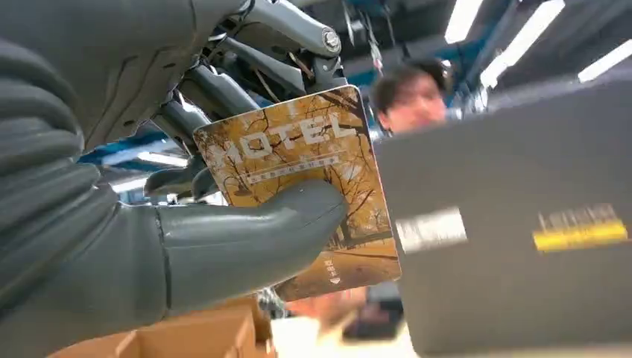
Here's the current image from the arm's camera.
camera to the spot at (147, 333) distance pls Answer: Looks like 23.4 cm.
